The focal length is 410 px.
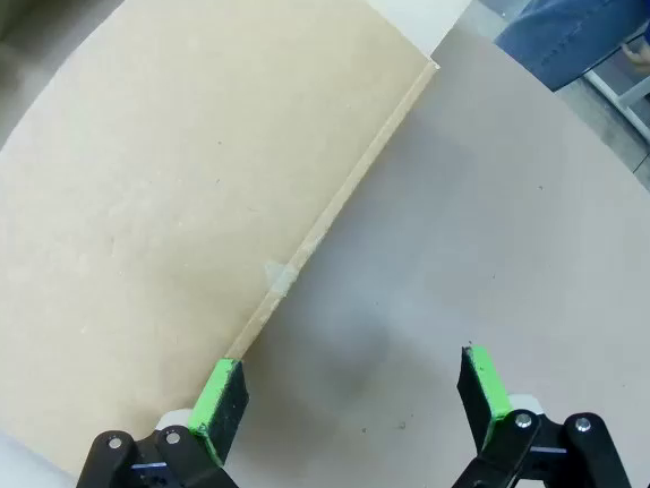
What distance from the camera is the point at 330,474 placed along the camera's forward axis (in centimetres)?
24.1

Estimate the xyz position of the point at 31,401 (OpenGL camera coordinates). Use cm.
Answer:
(-11.0, -5.8, -11.6)

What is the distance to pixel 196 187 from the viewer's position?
140mm

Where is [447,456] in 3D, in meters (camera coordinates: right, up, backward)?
(0.085, -0.149, -0.251)

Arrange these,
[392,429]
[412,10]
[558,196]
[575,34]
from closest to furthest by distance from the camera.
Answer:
[412,10] < [392,429] < [558,196] < [575,34]

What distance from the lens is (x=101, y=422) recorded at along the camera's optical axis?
0.126m

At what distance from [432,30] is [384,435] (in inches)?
9.78

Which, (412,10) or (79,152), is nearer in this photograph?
(79,152)

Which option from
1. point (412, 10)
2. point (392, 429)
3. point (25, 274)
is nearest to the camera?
point (25, 274)

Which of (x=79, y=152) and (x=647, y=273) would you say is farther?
(x=647, y=273)

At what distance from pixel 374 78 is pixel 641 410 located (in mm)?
369

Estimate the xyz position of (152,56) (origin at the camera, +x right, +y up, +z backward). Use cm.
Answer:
(-6.5, 7.0, -13.2)

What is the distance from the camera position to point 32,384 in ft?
0.384

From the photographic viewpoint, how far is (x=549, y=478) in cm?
8.4

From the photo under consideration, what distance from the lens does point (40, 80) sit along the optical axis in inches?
10.09

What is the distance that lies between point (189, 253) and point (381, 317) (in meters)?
0.155

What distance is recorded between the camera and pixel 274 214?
0.494 ft

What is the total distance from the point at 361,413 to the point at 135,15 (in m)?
0.252

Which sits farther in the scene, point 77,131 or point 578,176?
point 578,176

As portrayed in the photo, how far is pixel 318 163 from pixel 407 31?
0.314 feet

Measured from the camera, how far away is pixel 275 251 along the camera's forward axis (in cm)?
15.1

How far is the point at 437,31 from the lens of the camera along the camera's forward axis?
0.193 m

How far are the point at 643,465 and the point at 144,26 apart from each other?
0.500 meters
